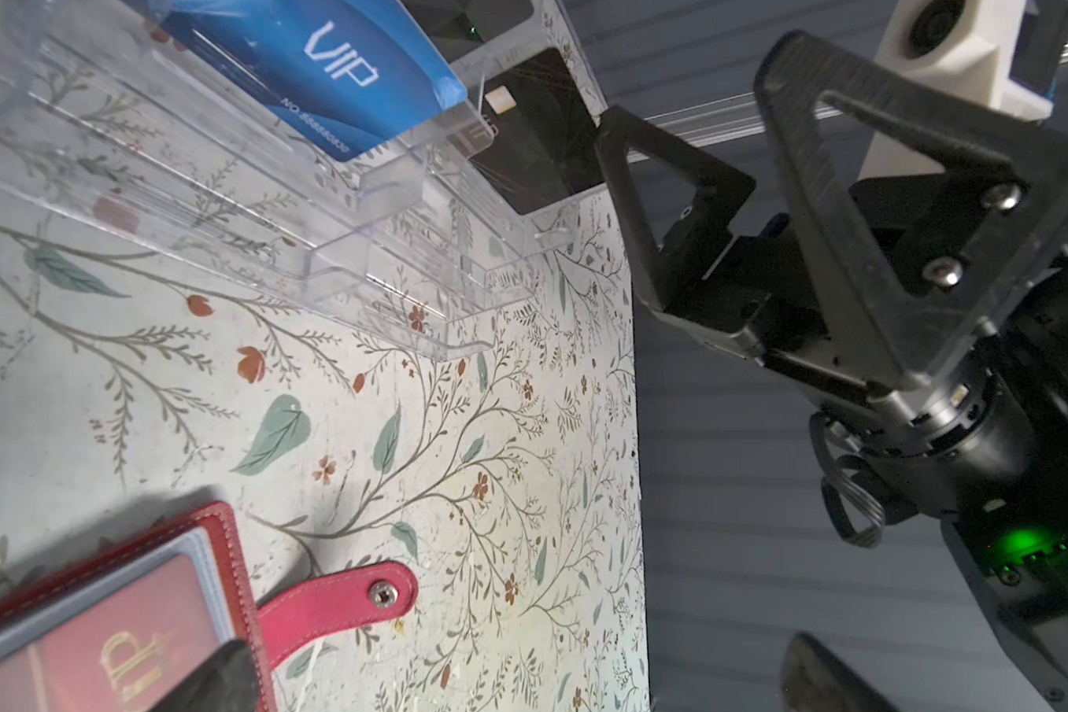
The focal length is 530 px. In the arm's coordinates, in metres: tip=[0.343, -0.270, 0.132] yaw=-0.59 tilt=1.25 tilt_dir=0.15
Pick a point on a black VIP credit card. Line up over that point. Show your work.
Black VIP credit card: pixel (539, 164)
Where the gripper would land: (164, 615)
Error right in the picture ≈ 0.096 m
Error up in the picture ≈ 0.158 m
Picture right, in the arm's axes = (cos(yaw), sin(yaw)) = (cos(-0.59), sin(-0.59)) = (0.831, -0.556)
Picture up, in the arm's axes = (-sin(yaw), cos(yaw)) = (0.556, 0.831)
Move = error right × picture right + error up × picture up = 0.096 × (0.831, -0.556) + 0.158 × (0.556, 0.831) = (0.168, 0.078) m
Target = tip + move = (0.343, -0.270) + (0.168, 0.078) = (0.511, -0.192) m
Length of the move = √(0.168² + 0.078²) = 0.185 m
Lined up already (within 0.02 m)? 0.185 ≥ 0.02, so no
